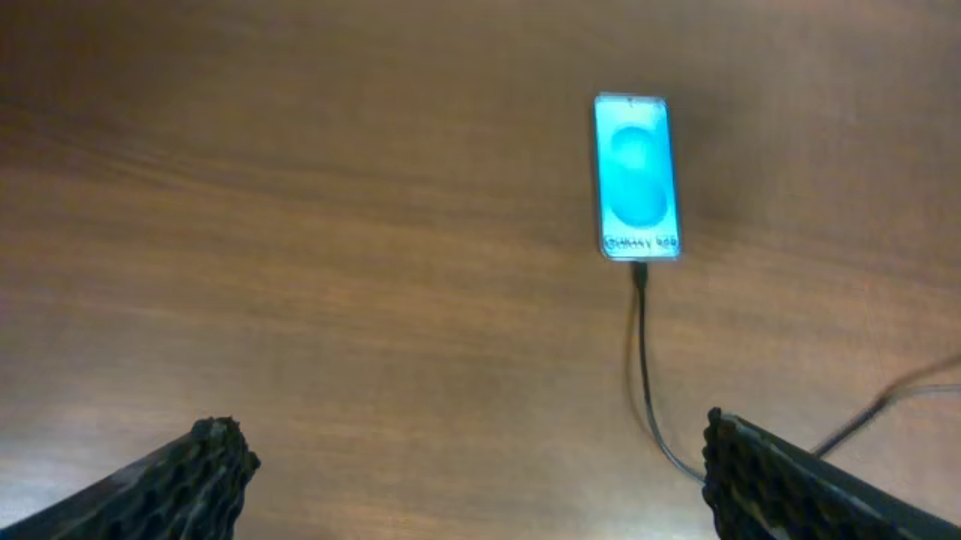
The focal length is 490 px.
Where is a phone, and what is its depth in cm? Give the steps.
Pixel: (638, 216)
Edges: (632, 96), (641, 259)
Size in pixels = √((641 - 632)² + (259 - 96)²) = 163 px
Actual size ≈ 15.0 cm
Distance = focal length × actual size / size in pixels = 490 × 15.0 / 163 = 45.1 cm
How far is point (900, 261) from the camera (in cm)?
45.2
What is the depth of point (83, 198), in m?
0.377
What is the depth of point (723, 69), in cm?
46.6
